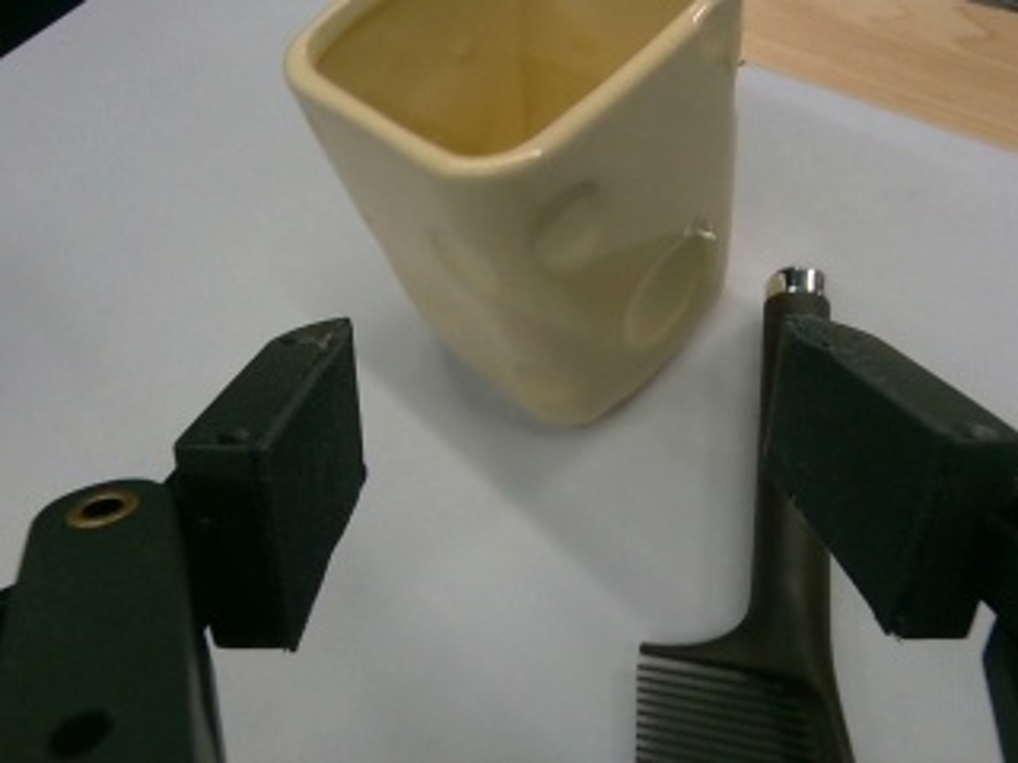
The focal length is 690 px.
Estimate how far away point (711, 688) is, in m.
0.165
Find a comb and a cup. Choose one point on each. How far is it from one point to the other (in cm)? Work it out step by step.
Comb: at (780, 637), depth ≈ 16.5 cm
Cup: at (545, 192), depth ≈ 13.3 cm
Gap across the image ≈ 11.3 cm
Depth gap = 16.5 - 13.3 = 3.2 cm
Total distance = sqrt(gap across the image^2 + depth gap^2) = sqrt(11.3^2 + 3.2^2) = 11.7 cm
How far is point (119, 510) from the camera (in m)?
0.072
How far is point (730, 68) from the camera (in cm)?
14.9
